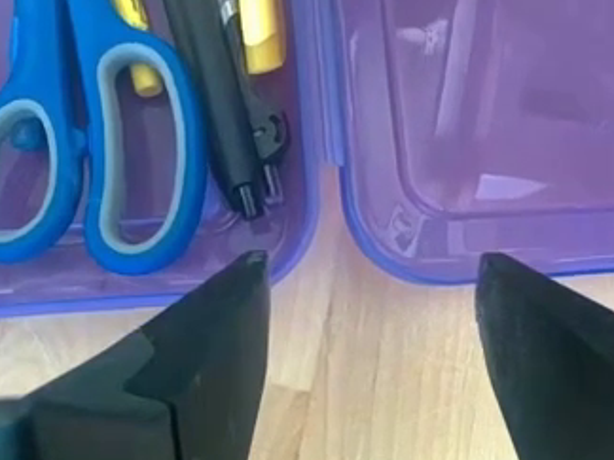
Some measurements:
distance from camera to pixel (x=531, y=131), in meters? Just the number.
0.188

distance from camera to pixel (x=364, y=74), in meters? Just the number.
0.190

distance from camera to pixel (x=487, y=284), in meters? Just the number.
0.100

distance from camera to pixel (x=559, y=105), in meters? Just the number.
0.189

